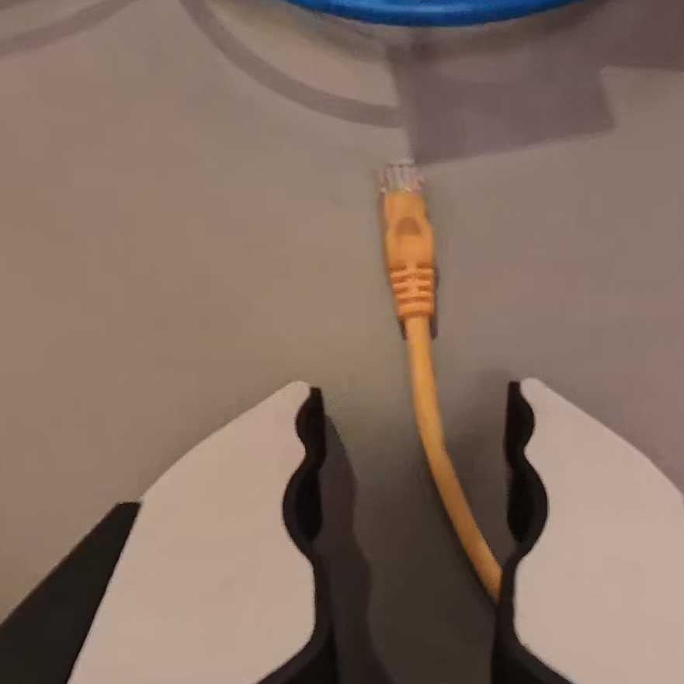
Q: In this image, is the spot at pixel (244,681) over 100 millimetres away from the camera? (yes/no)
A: no
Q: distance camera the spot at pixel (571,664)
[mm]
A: about 61 millimetres
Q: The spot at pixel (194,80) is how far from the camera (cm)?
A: about 19.1 centimetres
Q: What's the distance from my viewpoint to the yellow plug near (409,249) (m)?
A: about 0.153 metres
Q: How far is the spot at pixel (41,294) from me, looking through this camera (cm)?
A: about 17.4 centimetres
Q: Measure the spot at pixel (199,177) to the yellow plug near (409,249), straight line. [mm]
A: about 63 millimetres
